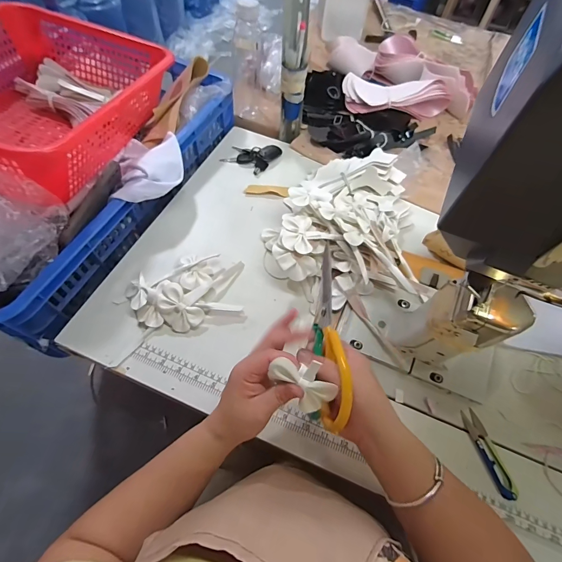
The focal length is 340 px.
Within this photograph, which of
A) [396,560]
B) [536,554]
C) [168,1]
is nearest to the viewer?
[396,560]

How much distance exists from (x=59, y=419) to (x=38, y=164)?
96.0 cm

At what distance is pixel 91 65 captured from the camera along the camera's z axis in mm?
704

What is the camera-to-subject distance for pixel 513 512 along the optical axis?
383mm

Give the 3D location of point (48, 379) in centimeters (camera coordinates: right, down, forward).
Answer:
(-74.8, 31.8, 111.3)

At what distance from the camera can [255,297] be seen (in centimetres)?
51.9

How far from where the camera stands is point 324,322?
36.9cm

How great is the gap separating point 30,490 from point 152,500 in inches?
38.14

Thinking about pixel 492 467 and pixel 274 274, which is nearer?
pixel 492 467

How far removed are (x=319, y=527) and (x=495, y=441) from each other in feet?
0.94

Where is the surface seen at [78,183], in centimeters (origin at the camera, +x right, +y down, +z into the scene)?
(-30.9, -14.8, 53.3)

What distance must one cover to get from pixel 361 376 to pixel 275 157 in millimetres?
483

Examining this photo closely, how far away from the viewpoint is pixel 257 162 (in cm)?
66.3

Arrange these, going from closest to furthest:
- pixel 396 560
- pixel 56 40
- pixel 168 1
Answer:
pixel 396 560
pixel 56 40
pixel 168 1

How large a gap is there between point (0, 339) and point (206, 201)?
985 millimetres

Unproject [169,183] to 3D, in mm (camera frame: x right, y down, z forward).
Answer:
(-178, -155, 552)

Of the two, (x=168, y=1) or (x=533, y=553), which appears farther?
(x=168, y=1)

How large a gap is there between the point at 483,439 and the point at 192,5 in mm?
2713

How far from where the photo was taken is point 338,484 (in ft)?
1.55

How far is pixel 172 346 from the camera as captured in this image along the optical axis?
0.47m

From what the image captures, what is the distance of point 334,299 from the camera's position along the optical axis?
0.49m

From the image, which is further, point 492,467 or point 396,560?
point 492,467

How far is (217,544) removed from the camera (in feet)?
0.77
